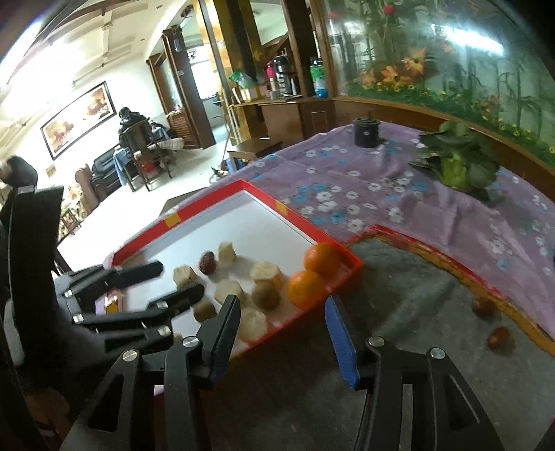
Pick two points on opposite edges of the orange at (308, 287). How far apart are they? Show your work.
Physical size ≈ 3.3 cm
Endpoints: (289, 300), (322, 278)
Size in the image = sqrt((322 - 289)^2 + (300 - 278)^2) = 40 px
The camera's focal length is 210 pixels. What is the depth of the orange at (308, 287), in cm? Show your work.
Depth = focal length * physical size / size in the image = 210 * 3.3 / 40 = 17.3 cm
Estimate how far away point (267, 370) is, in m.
0.151
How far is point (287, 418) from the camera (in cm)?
12.0
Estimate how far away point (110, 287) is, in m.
0.143
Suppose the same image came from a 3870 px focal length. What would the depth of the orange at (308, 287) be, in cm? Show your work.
Depth = focal length * physical size / size in the image = 3870 * 3.3 / 40 = 319.3 cm
